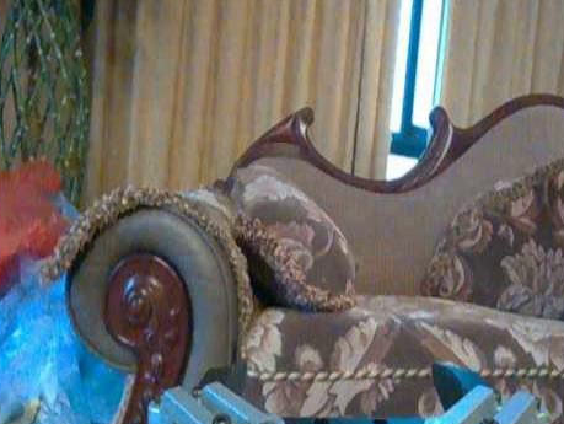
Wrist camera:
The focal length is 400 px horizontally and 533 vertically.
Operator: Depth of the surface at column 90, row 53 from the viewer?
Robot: about 81.1 inches
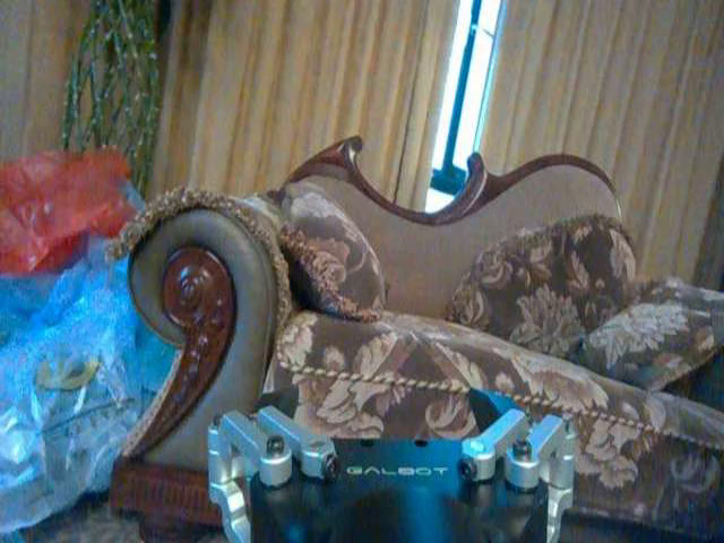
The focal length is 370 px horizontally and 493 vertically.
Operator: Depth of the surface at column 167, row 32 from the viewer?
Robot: about 77.9 inches
